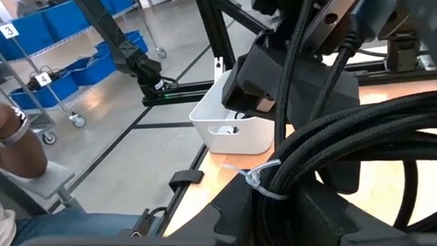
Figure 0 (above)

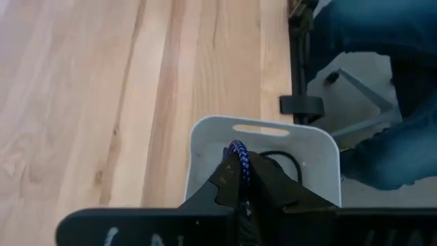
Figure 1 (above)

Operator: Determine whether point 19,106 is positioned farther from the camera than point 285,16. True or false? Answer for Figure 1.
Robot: false
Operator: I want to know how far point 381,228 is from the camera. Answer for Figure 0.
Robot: 5.7 centimetres
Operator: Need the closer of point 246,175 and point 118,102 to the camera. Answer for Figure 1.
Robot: point 246,175
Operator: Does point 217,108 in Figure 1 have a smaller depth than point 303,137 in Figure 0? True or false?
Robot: false
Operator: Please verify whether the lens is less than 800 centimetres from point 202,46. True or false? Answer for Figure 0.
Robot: true
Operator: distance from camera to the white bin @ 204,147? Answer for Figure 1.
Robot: 27.9 centimetres
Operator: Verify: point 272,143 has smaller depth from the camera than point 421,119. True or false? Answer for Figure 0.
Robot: false
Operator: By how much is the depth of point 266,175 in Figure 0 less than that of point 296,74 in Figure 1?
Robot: 24.2 centimetres
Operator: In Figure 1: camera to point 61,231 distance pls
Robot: 3.6 centimetres
